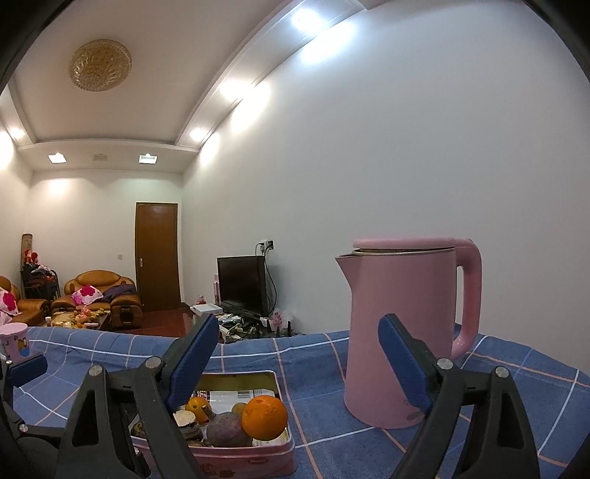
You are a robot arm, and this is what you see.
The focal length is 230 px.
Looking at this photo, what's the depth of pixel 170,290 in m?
3.88
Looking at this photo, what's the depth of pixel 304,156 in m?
1.43
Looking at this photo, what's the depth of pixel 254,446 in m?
0.16
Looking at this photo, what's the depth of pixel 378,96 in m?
0.94
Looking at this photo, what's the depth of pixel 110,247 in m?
3.09
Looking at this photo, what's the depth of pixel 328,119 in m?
1.24
